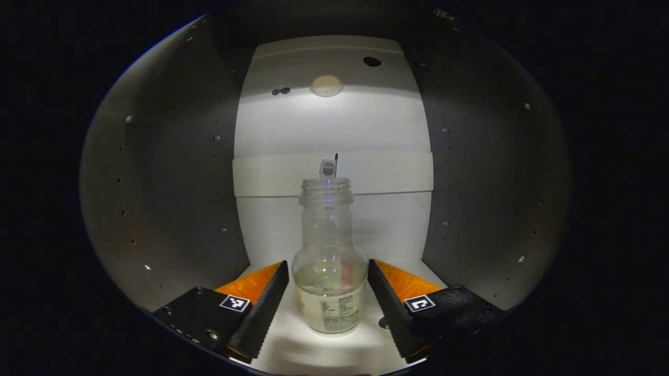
(1) the camera and pixel (349, 137) more than 50 centimetres apart? Reply YES or NO.
Solution: NO
(2) What's the z-distance of pixel (240, 127) from the camera?
Solution: 24.5 centimetres
(3) Based on this photo, what's the distance between pixel (353, 102) and pixel (240, 127)?
Solution: 20.1 centimetres
(4) How far away does pixel (300, 107) sit from the point where this was shot?
Solution: 24.2 centimetres
(5) If you measured straight from pixel (246, 215) to pixel (414, 207) with a ruler, what would you get?
Solution: 27.8 centimetres
(6) Find the real distance, not the image one, between pixel (349, 137) and pixel (300, 107).
Solution: 10.1 centimetres
(7) Is pixel (246, 215) in excess of 16 centimetres from the lens? Reply YES or NO.
Solution: YES
